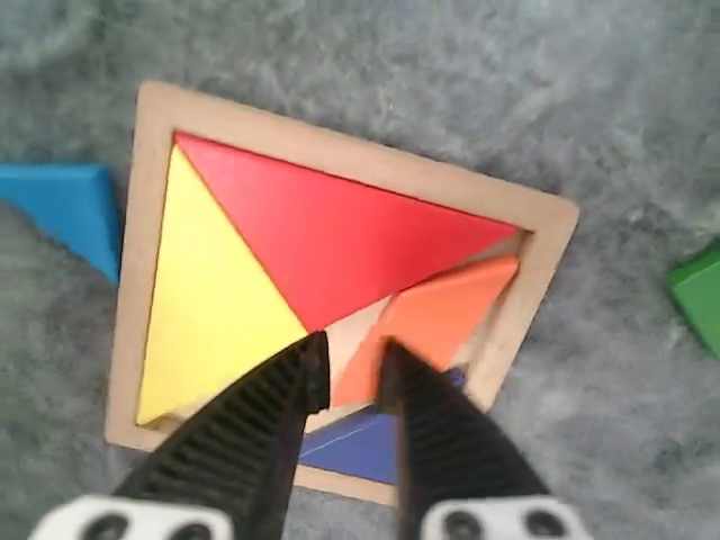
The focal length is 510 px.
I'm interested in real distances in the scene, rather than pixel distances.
Input: Let me check the distance from the spot at (46,141) to the spot at (245,460).
Output: 11.9 cm.
Input: Estimate the depth separation of the spot at (585,109) relative to the spot at (245,460).
Output: 5.4 cm.
Input: Find the distance between the spot at (437,494) and the camera.
Output: 8.1 cm.
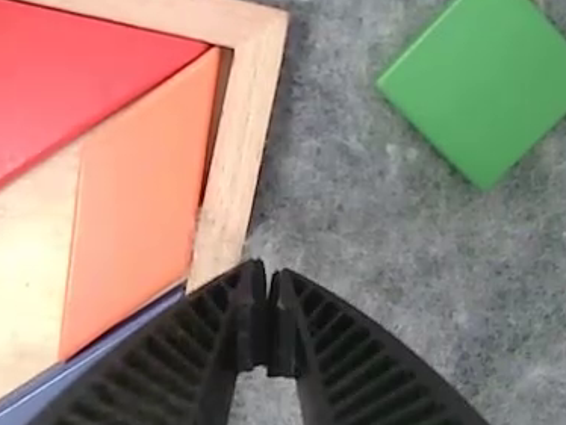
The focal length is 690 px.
Input: Let me check the distance from the spot at (174,413) to the spot at (342,289).
Output: 7.5 cm.
Input: Estimate the depth separation of the spot at (342,289) relative to the spot at (27,12).
Output: 2.6 cm.
Input: Find the distance between the spot at (109,251) and the camera.
Output: 14.9 cm.
